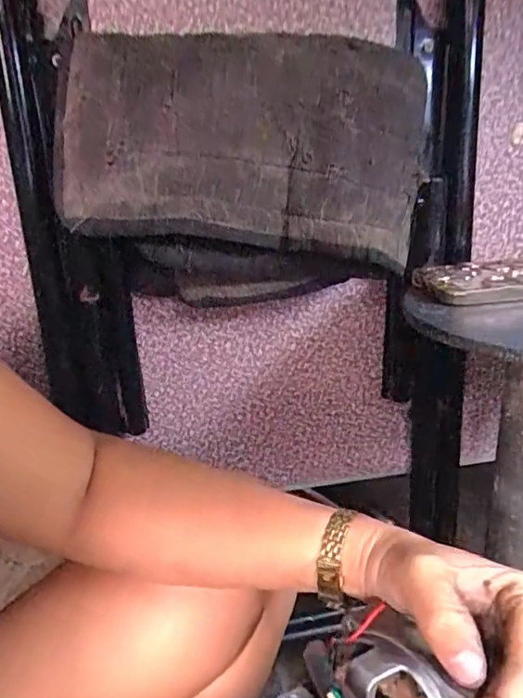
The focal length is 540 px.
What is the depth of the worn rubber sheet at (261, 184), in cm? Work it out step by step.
Opposite edges: (54, 168), (421, 168)
True span ~ 27.1 cm
Span in pixels = 421 - 54 = 367 px
Distance = focal length * true span / span in pixels = 540 * 27.1 / 367 = 39.9 cm
